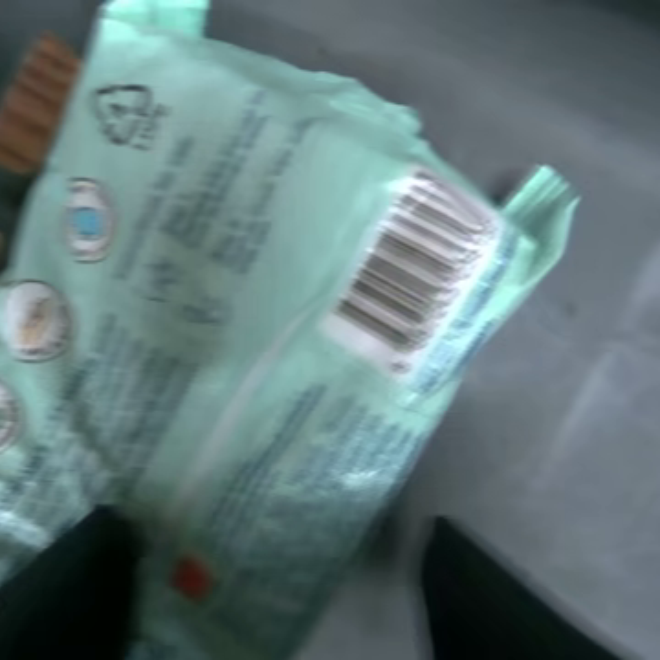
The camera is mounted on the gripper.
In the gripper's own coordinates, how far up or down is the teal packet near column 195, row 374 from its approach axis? Up 1.0 in
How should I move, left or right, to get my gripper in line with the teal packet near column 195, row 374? Left
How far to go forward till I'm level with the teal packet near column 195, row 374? ~0.3 in
